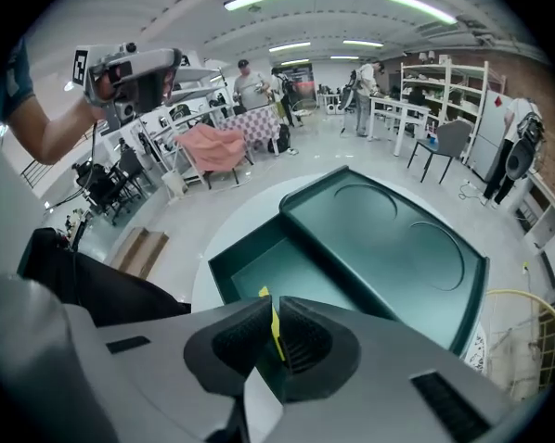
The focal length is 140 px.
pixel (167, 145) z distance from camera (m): 1.9
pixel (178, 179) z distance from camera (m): 2.1
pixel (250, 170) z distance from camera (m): 2.2
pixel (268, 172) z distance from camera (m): 2.0
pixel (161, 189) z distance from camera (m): 2.0
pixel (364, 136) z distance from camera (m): 2.5
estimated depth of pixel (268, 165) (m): 2.2
